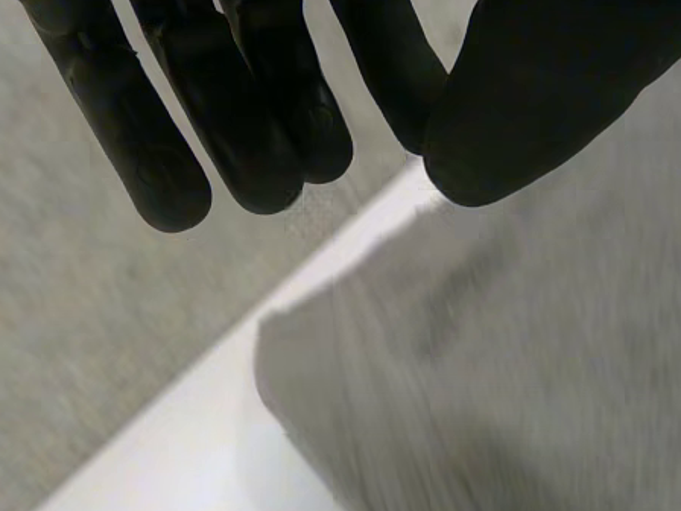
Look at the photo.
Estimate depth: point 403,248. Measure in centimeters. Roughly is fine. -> 45 centimetres
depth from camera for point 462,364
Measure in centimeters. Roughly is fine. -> 29 centimetres
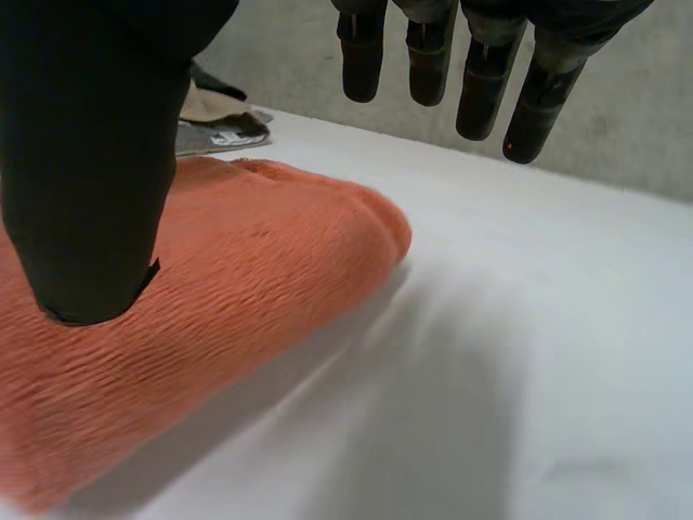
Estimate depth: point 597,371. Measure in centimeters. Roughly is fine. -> 22 centimetres
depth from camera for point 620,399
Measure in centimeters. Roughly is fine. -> 21 centimetres
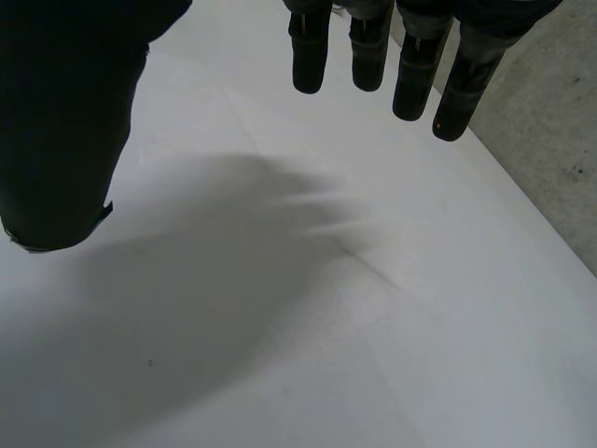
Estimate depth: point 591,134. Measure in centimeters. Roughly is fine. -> 54 centimetres
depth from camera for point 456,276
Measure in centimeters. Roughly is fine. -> 28 centimetres
